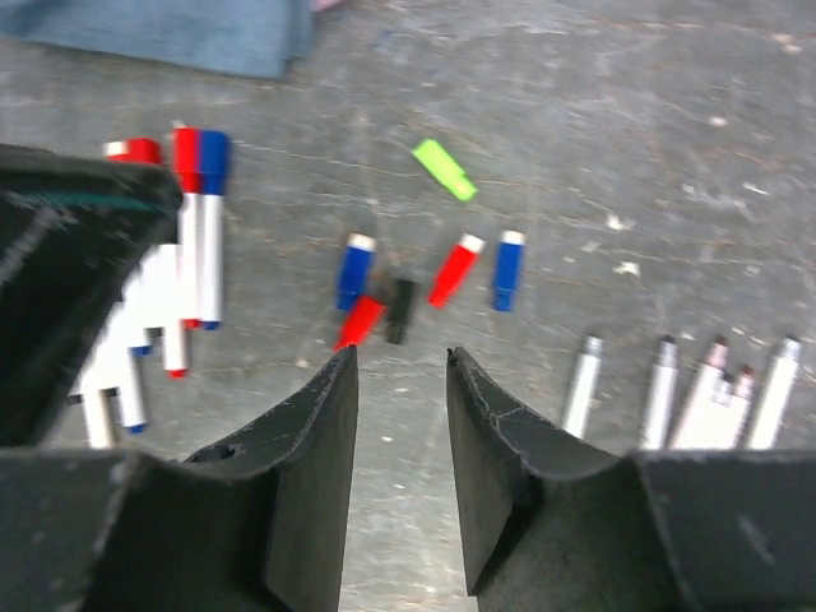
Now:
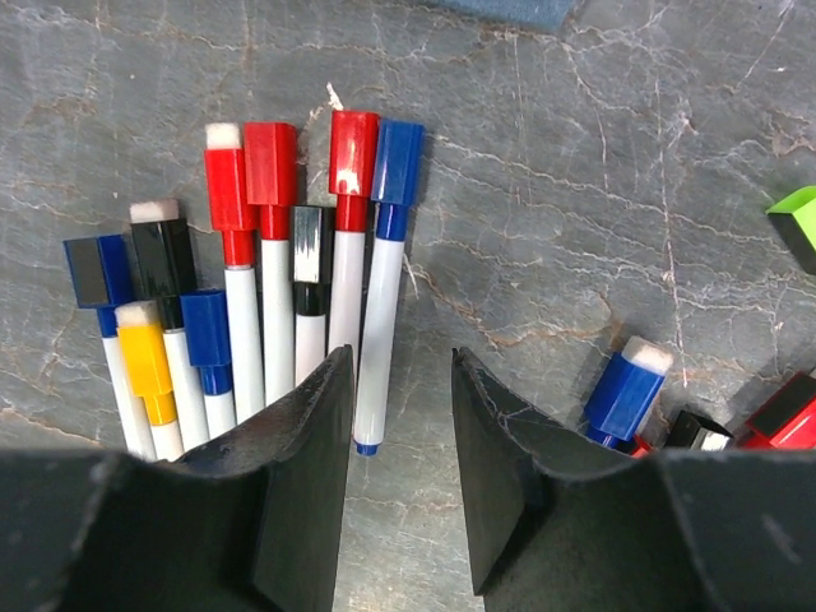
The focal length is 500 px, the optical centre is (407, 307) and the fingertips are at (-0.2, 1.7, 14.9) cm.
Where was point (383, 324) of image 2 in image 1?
[212, 244]
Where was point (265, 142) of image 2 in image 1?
[140, 148]
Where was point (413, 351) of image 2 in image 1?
[236, 264]
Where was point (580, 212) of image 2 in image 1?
[318, 172]
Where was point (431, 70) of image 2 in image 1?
[230, 108]
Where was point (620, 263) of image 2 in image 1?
[345, 197]
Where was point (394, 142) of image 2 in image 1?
[207, 141]
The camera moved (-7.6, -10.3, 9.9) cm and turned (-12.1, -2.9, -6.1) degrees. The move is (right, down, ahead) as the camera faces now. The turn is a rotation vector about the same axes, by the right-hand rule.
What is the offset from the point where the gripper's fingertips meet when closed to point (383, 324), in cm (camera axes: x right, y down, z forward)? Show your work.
In image 1: (212, 244)
Lens distortion: small
With the camera's turn undone = (212, 244) rotated by (12.1, 2.9, 6.1) degrees = (245, 114)
Disparity in y = 114 - 324 = -210 px
Pixels from centre = 114 - 307 = -193 px
Depth = (focal length * move down - pixels from centre * move ahead) / disparity = (500 * (-10.3) - (-193) * 9.9) / (-210) = (-5150 - (-1910.7)) / (-210) = -3239.3 / (-210) = 15.4 cm
Right of the camera = (x - centre x) * depth / focal length = (383 - 407) * 15.4 / 500 = -0.7 cm
Down from the camera = (y - centre y) * depth / focal length = (324 - 307) * 15.4 / 500 = 0.5 cm
From the fingertips = (right, down, depth) - fingertips = (-0.7, 0.5, 15.4) - (-0.2, 1.7, 14.9) = (-0.5, -1.2, 0.5) cm
Between the fingers? maybe
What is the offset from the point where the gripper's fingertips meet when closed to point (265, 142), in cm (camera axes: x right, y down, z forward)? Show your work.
In image 1: (140, 148)
Lens distortion: small
With the camera's turn undone = (140, 148) rotated by (12.1, 2.9, 6.1) degrees = (172, -2)
Disparity in y = -2 - 142 = -144 px
Pixels from centre = -2 - 307 = -309 px
Depth = (focal length * move down - pixels from centre * move ahead) / disparity = (500 * (-10.3) - (-309) * 9.9) / (-144) = (-5150 - (-3059.1)) / (-144) = -2090.9 / (-144) = 14.5 cm
Right of the camera = (x - centre x) * depth / focal length = (265 - 407) * 14.5 / 500 = -4.1 cm
Down from the camera = (y - centre y) * depth / focal length = (142 - 307) * 14.5 / 500 = -4.8 cm
From the fingertips = (right, down, depth) - fingertips = (-4.1, -4.8, 14.5) - (-0.2, 1.7, 14.9) = (-3.9, -6.5, -0.4) cm
Between the fingers? no
